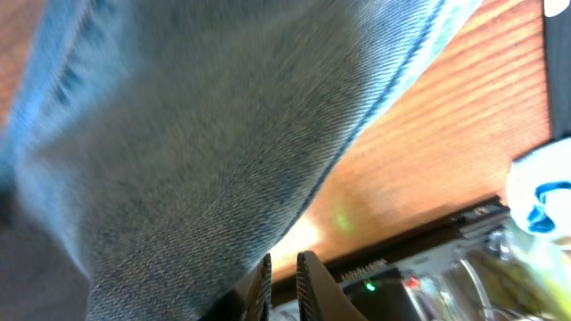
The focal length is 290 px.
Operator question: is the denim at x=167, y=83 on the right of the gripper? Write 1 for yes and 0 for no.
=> 0
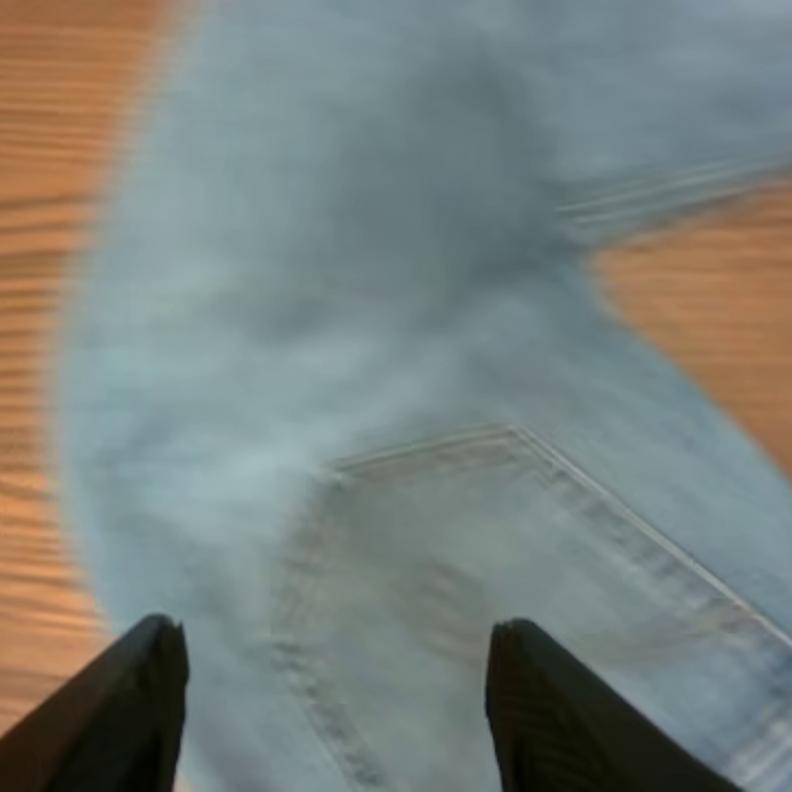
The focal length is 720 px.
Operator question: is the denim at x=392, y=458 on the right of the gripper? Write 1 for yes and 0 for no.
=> 1
